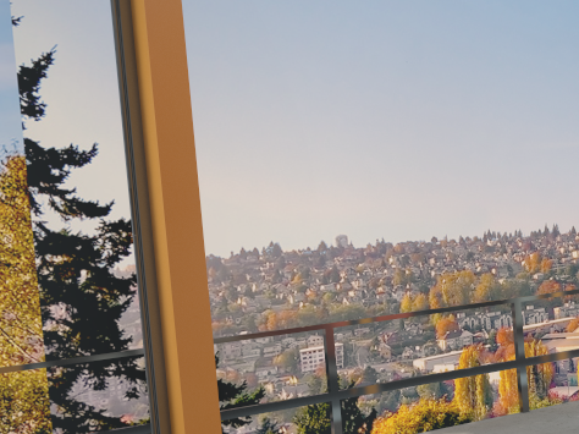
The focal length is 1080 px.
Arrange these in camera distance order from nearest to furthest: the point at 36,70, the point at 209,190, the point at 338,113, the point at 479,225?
the point at 36,70 < the point at 209,190 < the point at 338,113 < the point at 479,225

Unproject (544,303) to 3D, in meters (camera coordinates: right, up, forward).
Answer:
(1.45, -0.49, 6.07)

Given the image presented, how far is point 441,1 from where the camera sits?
230 inches

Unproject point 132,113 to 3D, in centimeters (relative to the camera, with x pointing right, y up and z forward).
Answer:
(-70, 46, 496)

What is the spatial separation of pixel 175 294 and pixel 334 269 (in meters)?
0.96

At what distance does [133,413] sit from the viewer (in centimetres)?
490

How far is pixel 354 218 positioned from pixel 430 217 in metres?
0.47

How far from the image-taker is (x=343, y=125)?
5517mm

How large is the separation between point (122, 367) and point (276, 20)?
1839 mm

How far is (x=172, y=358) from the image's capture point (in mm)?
4865

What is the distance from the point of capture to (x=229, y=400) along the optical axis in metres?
5.12

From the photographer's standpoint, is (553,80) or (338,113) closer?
(338,113)

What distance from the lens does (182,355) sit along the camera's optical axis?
15.8ft

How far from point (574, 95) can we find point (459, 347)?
166cm

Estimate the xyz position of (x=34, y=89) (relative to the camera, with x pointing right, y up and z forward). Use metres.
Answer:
(-1.10, 0.55, 4.79)

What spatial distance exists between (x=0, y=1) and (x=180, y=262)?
134cm

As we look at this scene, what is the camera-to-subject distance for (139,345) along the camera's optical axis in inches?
194

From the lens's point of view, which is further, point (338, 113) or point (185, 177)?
point (338, 113)

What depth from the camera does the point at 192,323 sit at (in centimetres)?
485

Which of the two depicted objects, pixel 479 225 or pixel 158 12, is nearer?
pixel 158 12

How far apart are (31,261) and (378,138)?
189 centimetres

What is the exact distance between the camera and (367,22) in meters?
5.62

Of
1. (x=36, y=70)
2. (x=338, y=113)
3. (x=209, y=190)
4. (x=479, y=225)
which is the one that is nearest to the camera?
(x=36, y=70)
